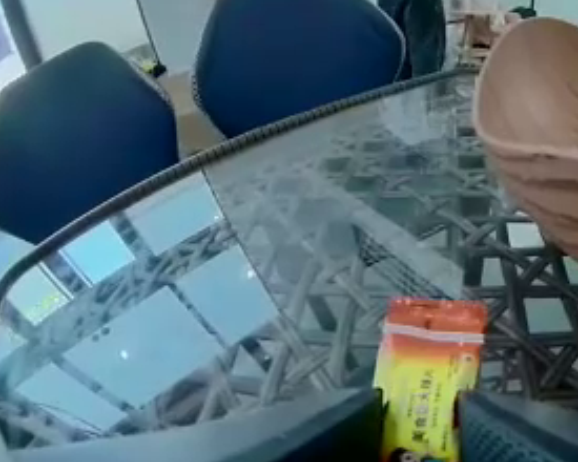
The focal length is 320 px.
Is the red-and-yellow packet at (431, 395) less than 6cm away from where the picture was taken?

no

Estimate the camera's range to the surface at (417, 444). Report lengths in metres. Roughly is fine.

0.10

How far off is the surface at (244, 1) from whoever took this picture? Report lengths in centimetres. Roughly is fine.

61

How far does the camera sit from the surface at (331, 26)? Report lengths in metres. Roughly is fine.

0.63

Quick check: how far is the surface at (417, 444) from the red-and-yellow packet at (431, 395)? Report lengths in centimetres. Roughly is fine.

2

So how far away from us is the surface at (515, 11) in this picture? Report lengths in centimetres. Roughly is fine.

358

